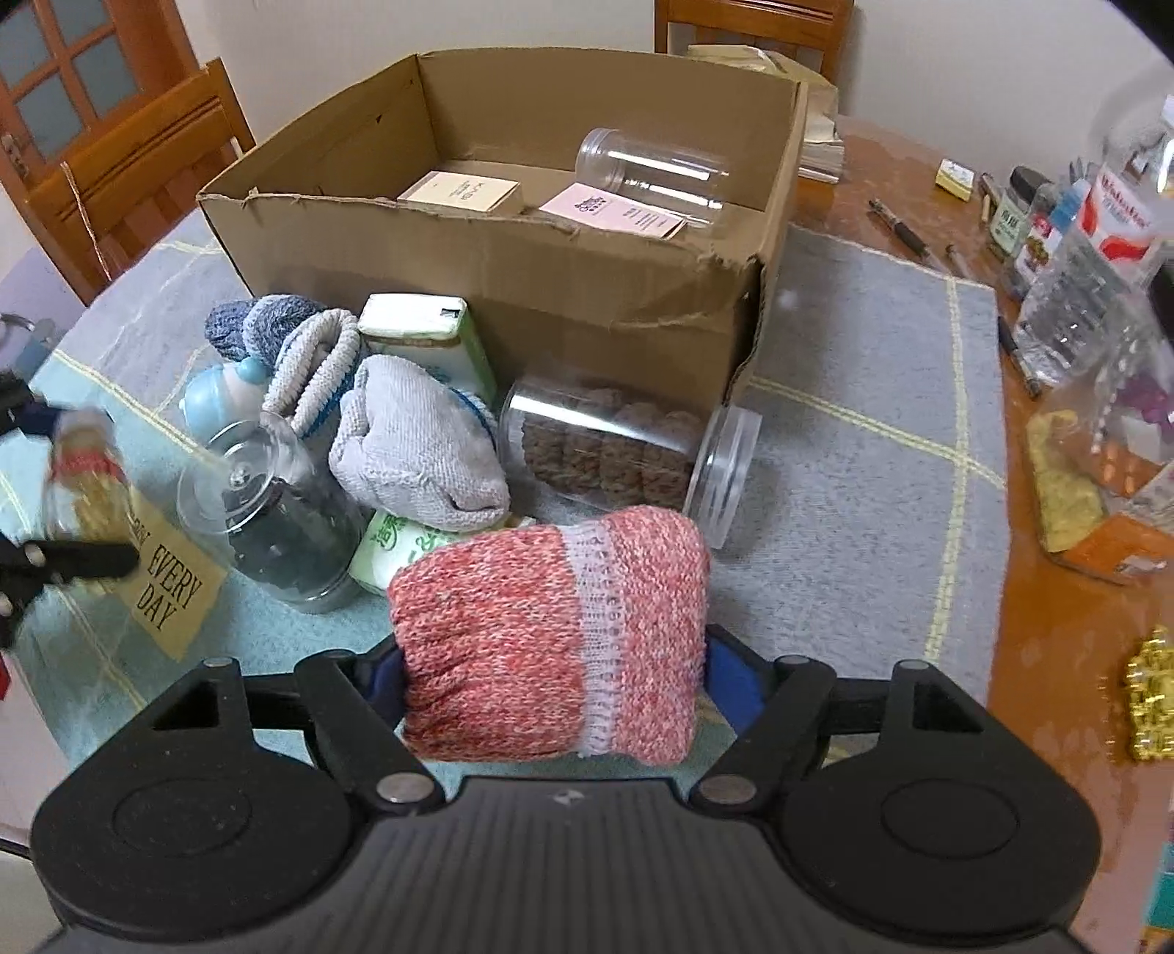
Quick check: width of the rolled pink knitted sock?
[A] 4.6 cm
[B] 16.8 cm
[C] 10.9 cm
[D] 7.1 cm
[D] 7.1 cm
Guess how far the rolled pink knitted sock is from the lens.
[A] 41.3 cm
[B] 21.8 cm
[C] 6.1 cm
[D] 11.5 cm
[D] 11.5 cm
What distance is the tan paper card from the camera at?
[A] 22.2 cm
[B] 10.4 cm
[A] 22.2 cm
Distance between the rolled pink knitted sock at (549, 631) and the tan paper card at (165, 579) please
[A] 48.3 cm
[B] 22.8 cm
[B] 22.8 cm
